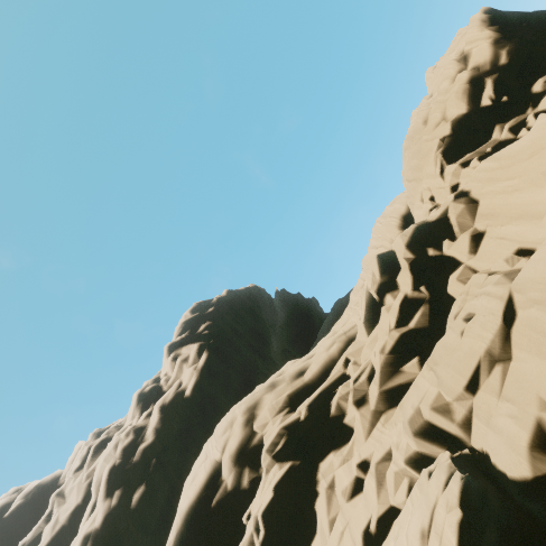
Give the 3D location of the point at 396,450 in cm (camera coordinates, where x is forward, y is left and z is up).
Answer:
(1352, -460, -644)

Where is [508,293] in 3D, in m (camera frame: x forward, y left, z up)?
(10.30, -7.08, -0.58)

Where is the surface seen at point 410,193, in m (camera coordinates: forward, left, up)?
(21.70, -8.78, 5.10)

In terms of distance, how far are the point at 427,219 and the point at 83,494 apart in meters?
61.1

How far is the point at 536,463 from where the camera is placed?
7.87m

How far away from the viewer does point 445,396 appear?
1142 centimetres

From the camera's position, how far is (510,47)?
18.6 meters

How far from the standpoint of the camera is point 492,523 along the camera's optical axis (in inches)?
343

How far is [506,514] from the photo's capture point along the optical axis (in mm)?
8973

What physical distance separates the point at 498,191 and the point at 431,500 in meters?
11.6

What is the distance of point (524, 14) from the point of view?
20.1m

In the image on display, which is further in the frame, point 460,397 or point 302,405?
point 302,405

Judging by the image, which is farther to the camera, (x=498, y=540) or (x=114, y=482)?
(x=114, y=482)

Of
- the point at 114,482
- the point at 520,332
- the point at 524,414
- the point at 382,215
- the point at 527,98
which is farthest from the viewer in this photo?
the point at 114,482

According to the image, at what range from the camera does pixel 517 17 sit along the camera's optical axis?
20.5m

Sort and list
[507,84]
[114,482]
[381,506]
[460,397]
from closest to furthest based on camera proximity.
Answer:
[460,397] < [381,506] < [507,84] < [114,482]

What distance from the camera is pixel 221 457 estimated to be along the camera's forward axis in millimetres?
23959

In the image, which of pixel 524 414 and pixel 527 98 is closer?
pixel 524 414

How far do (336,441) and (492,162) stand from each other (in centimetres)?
1453

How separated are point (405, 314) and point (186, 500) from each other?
1763cm

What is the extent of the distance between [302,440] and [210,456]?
8.82 m

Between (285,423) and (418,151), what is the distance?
1752 centimetres

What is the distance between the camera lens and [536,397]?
8453 mm
